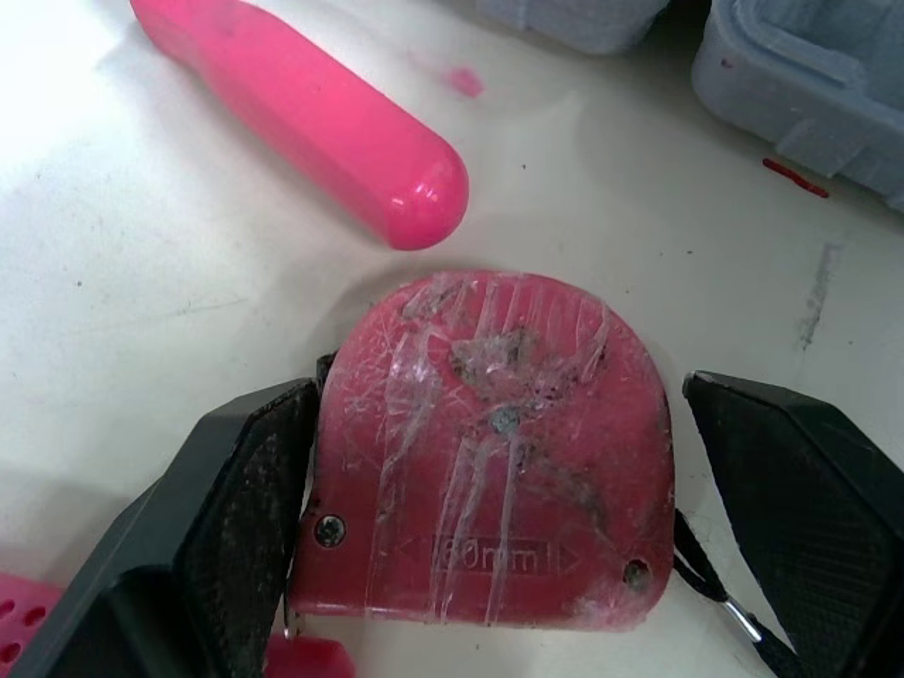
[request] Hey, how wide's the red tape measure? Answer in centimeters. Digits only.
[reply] 5
